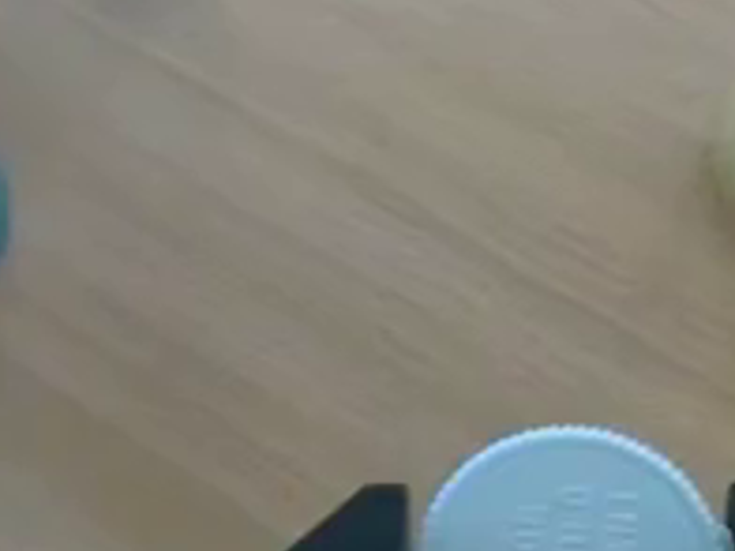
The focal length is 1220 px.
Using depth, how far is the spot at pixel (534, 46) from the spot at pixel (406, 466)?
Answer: About 6.1 centimeters, straight-line.
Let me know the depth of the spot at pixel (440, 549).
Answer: The spot at pixel (440, 549) sits about 9.6 centimeters away.
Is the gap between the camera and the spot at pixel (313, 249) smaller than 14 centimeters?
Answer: No.
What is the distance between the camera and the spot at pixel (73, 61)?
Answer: About 18.1 centimeters.
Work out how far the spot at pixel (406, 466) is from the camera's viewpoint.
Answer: 16.3 centimeters or so.
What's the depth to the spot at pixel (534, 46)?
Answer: The spot at pixel (534, 46) sits about 17.2 centimeters away.
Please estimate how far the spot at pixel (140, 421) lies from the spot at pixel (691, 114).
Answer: The distance is about 8.7 centimeters.
